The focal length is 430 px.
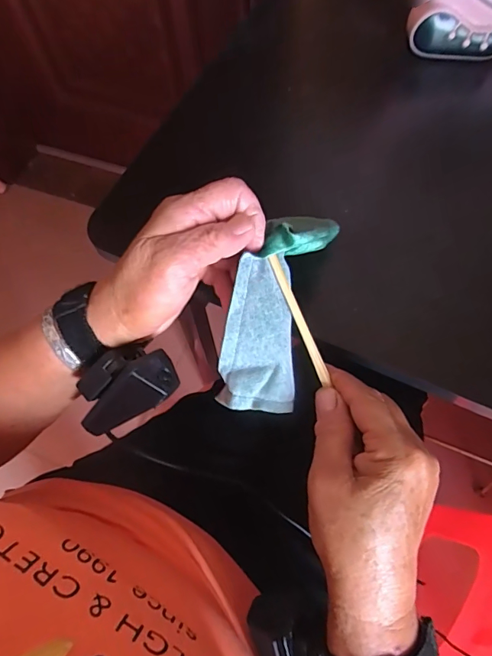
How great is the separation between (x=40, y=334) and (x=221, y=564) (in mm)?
202

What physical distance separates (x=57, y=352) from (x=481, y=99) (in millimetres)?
496

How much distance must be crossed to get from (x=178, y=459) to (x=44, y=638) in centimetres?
33.3

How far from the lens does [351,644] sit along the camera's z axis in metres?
0.227

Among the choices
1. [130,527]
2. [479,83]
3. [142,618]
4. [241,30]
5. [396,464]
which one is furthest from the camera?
[241,30]

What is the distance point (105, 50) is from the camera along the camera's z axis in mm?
1052

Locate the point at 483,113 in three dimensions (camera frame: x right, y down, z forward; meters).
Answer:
(0.262, -0.237, 0.481)

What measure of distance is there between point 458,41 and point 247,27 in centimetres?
23.0

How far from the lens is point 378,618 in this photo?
0.225 meters

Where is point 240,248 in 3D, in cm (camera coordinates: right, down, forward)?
(-0.3, -4.8, 25.9)

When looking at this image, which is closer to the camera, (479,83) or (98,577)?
(98,577)

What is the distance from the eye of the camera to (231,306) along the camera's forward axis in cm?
26.9

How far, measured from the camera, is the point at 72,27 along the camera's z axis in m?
1.015

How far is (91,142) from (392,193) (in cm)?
108.5

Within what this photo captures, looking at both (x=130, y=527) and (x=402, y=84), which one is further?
(x=402, y=84)

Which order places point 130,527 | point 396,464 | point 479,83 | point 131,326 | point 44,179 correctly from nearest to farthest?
1. point 396,464
2. point 131,326
3. point 130,527
4. point 479,83
5. point 44,179

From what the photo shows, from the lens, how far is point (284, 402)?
0.917 feet

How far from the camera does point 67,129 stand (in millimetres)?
1317

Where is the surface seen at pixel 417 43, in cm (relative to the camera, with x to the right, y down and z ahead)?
(16.9, -28.0, 42.7)

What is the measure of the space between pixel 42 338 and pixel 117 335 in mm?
46

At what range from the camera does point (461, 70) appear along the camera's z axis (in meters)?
0.447

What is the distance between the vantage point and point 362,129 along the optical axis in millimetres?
507

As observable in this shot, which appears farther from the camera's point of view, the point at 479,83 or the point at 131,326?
the point at 479,83
